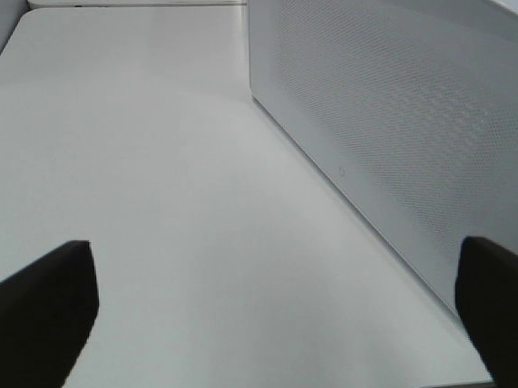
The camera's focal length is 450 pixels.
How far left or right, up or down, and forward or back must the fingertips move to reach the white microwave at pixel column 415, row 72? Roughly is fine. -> Right by 9 cm / up by 2 cm / forward by 19 cm
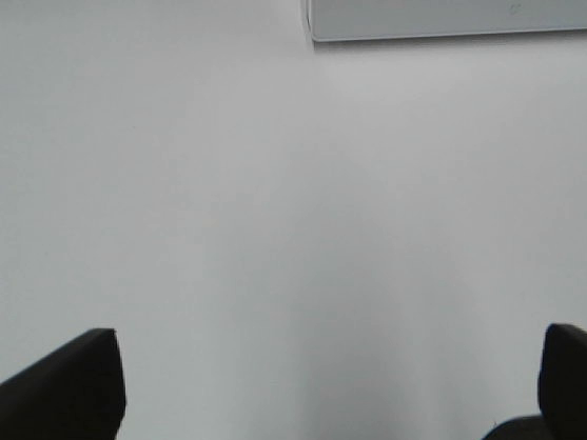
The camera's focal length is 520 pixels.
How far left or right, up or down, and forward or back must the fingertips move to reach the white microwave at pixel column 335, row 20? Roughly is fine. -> Right by 1 cm / up by 8 cm / forward by 34 cm
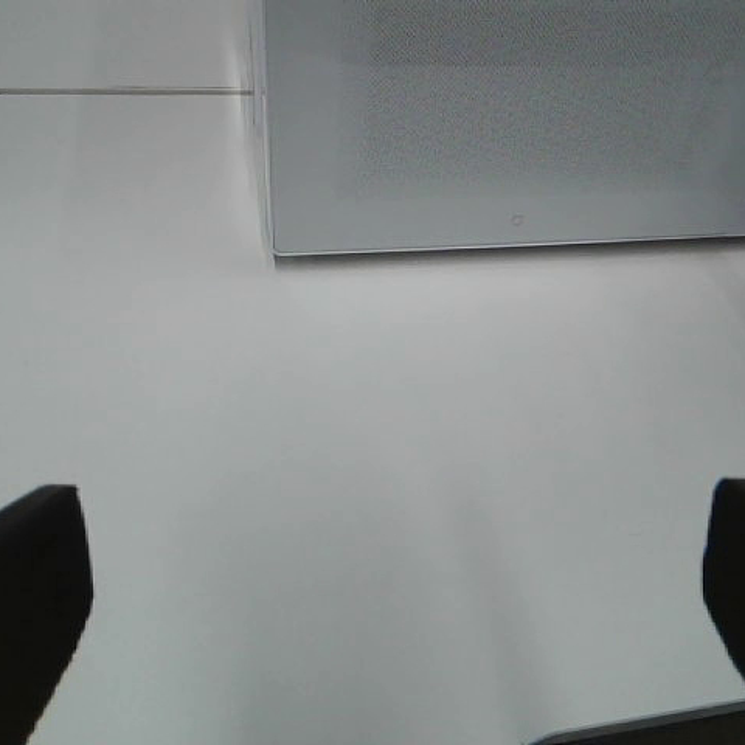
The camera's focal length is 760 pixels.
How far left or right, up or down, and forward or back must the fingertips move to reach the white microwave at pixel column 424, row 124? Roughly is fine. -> Right by 2 cm / up by 3 cm / forward by 36 cm
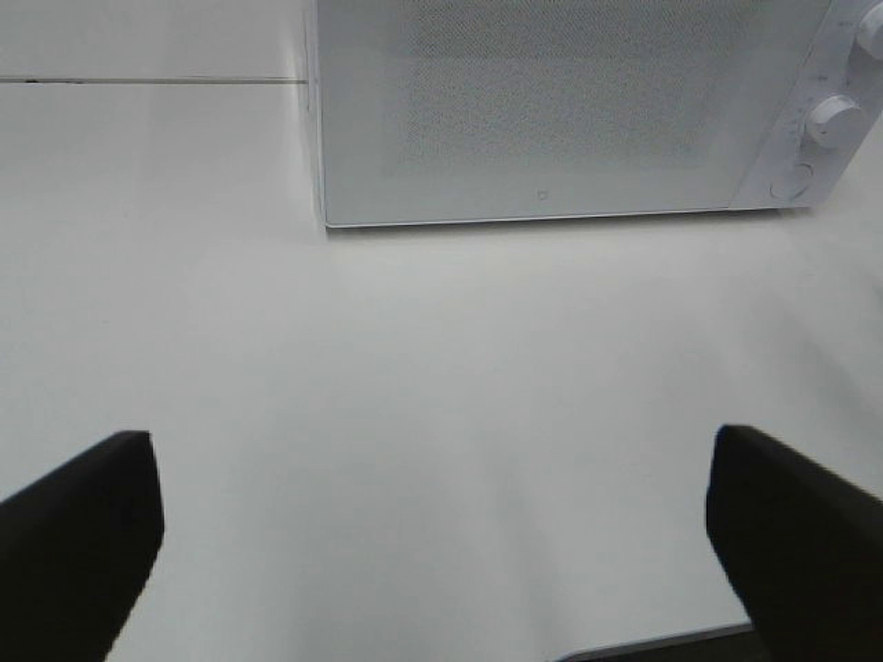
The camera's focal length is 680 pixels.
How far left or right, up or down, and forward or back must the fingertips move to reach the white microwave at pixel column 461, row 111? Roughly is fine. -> Right by 2 cm / up by 3 cm / forward by 36 cm
